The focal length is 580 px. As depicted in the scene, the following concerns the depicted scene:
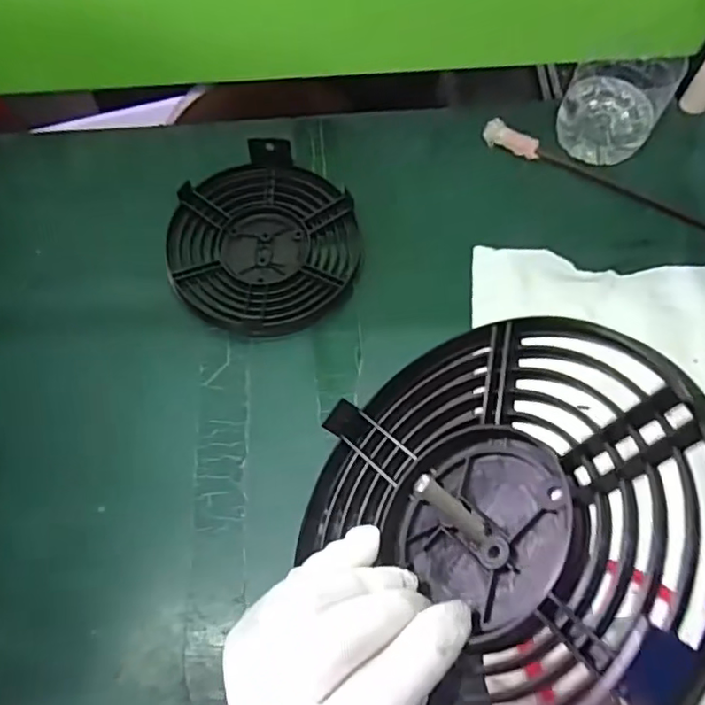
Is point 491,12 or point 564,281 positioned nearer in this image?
point 564,281

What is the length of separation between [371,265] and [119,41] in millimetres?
425

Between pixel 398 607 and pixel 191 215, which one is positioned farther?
pixel 191 215

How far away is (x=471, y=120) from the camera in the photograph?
64.9 centimetres

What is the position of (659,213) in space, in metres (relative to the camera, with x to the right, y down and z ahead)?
(0.298, -0.132, 0.605)

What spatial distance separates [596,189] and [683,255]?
0.10 m

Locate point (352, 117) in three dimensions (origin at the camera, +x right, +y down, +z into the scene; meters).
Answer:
(-0.003, -0.248, 0.660)

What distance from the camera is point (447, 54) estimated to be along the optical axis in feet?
2.58

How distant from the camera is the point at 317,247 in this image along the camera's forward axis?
57.5 centimetres

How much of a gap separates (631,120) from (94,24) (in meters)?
0.59

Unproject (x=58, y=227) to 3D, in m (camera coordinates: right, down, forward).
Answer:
(-0.303, -0.125, 0.601)

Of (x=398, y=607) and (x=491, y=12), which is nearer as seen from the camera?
(x=398, y=607)

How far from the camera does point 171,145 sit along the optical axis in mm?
644

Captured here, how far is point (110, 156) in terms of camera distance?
0.64m

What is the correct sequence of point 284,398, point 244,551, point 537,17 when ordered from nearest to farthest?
1. point 244,551
2. point 284,398
3. point 537,17

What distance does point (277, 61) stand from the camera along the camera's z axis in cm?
80.5

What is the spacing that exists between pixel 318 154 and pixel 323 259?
0.13m

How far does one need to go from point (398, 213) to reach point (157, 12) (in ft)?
1.30

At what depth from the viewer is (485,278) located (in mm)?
561

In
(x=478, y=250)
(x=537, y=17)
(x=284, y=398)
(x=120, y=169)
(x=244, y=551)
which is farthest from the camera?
(x=537, y=17)

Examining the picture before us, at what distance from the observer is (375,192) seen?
610mm

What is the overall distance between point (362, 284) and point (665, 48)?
1.281 feet

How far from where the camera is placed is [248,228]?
0.58 metres
